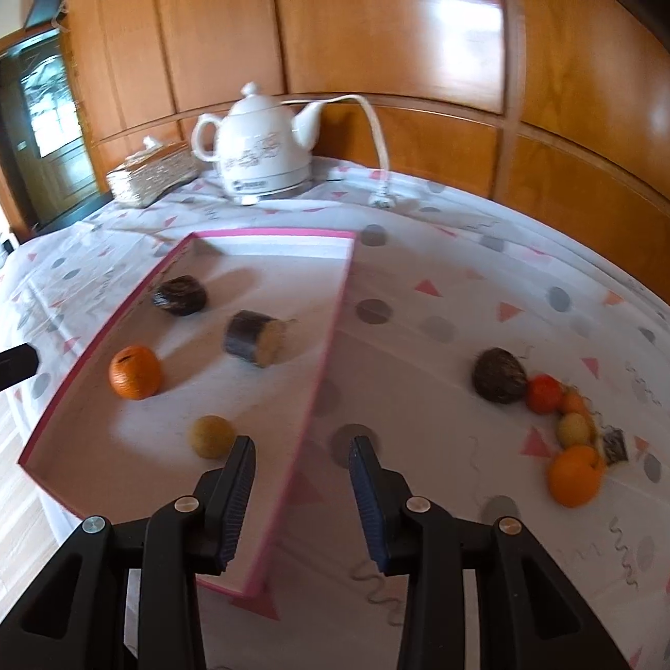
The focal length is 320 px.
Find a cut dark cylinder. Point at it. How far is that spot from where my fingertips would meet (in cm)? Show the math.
Where the fingertips would meet: at (303, 446), depth ≈ 12.9 cm
Cut dark cylinder: at (255, 339), depth ≈ 19.8 cm
Ahead = object depth − fingertip depth = 19.8 − 12.9 = 6.9 cm
Right of the fingertips ≈ -2.9 cm
Down from the fingertips ≈ -4.9 cm
Straight-line distance = √(ahead² + right² + down²) = √(6.9² + (-2.9)² + (-4.9)²) = 8.9 cm
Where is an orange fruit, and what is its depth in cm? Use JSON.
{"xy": [136, 372], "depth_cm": 19.2}
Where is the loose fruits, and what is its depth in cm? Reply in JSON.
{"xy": [561, 418], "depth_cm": 17.4}
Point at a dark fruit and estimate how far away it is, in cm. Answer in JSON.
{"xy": [180, 295], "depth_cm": 24.7}
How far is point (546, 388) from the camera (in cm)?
17.4
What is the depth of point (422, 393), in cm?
20.3
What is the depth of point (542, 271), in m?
0.26
